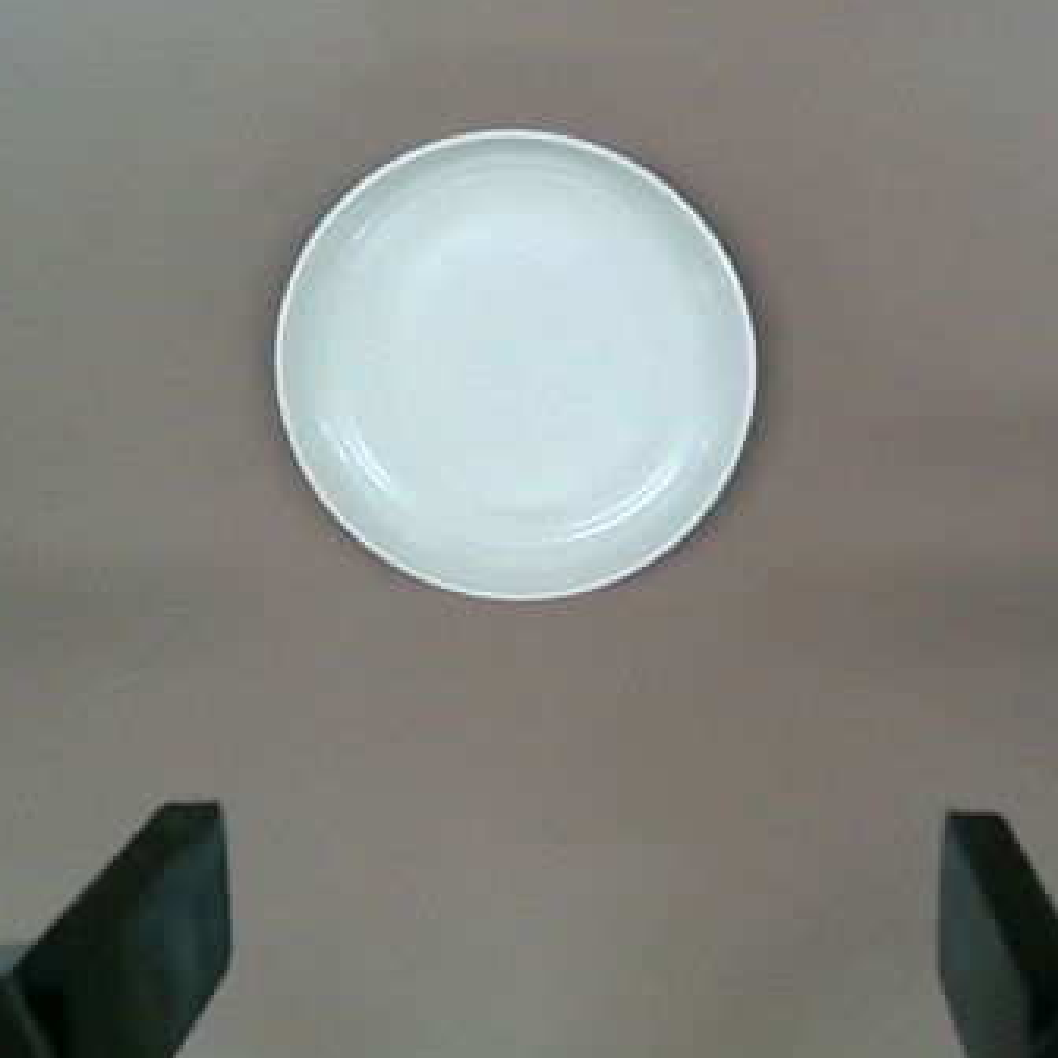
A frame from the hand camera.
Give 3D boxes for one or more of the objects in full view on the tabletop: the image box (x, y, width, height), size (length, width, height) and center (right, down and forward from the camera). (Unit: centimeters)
1. white plate: [274, 129, 482, 472]; [19.4, 19.4, 1.8]; [-0.4, -6.8, 52.0] cm

